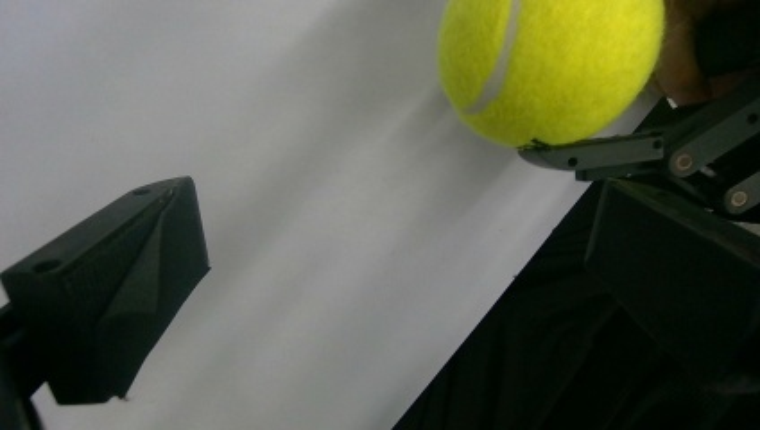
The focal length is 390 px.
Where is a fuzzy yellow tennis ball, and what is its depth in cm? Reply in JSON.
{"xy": [547, 68], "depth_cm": 11.1}
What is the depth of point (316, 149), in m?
0.185
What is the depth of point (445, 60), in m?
0.127
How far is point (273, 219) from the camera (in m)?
0.183
